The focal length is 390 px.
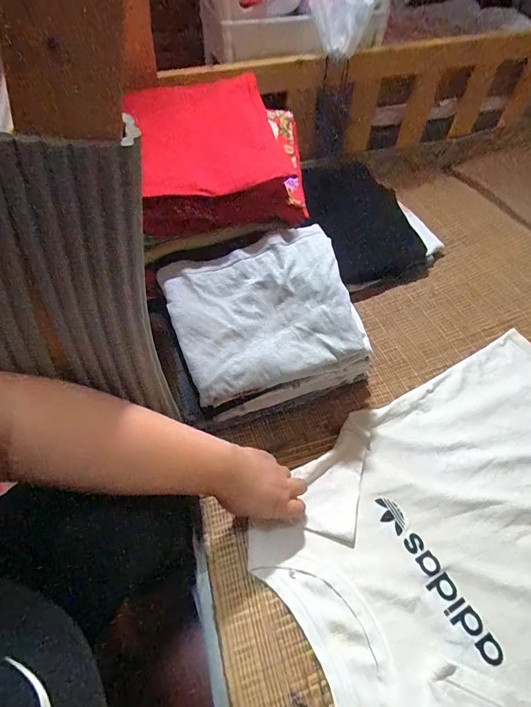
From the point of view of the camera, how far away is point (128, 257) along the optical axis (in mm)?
295

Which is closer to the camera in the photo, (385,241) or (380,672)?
(380,672)

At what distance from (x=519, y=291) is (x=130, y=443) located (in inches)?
27.42

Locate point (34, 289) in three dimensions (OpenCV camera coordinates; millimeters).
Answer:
(-168, -47, 281)

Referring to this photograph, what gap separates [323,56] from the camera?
65.8 cm

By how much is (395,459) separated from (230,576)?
259mm

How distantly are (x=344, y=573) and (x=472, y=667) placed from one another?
0.148m

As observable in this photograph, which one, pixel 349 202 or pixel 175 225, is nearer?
pixel 175 225

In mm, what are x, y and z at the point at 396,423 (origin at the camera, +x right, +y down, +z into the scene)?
(187, 100, 554)

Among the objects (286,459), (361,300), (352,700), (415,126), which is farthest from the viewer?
(415,126)

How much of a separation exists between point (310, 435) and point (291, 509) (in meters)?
0.130

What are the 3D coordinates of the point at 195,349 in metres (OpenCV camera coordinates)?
(-0.083, -0.004, 0.458)

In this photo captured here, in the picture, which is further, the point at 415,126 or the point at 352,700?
the point at 415,126

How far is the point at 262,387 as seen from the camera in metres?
0.479

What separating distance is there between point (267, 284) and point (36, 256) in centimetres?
29.2

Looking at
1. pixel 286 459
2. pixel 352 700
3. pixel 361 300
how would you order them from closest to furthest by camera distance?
pixel 352 700 < pixel 286 459 < pixel 361 300

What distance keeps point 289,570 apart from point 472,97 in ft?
3.290

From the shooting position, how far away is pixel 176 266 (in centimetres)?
51.3

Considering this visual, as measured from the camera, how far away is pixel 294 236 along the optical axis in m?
0.531

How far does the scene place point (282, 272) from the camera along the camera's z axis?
507mm

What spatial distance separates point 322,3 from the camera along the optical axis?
0.626 metres

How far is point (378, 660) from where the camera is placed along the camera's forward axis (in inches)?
15.61

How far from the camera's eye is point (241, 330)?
48.3 centimetres
